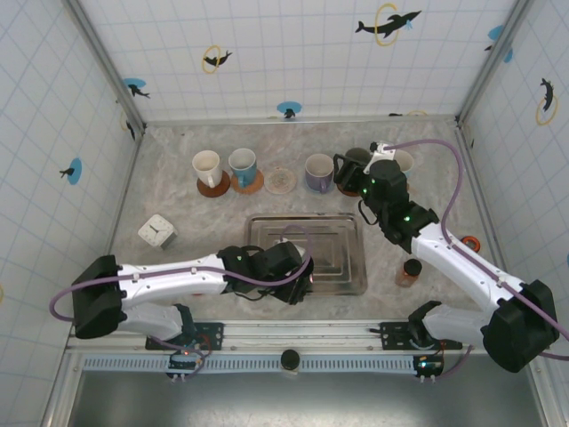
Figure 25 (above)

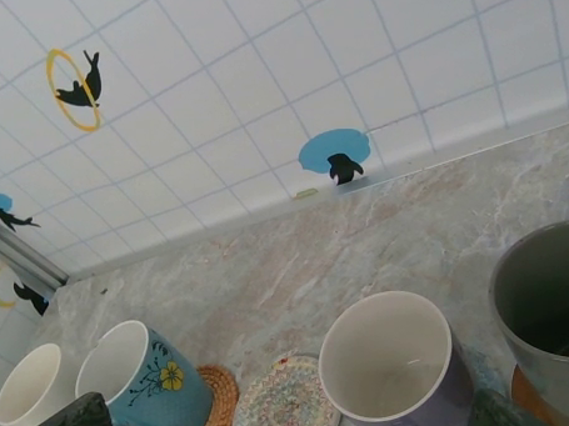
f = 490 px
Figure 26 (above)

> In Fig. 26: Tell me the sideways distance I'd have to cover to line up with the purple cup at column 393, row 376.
0.08 m right
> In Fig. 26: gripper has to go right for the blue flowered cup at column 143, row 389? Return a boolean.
false
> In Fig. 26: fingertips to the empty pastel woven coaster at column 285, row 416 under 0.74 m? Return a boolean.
true
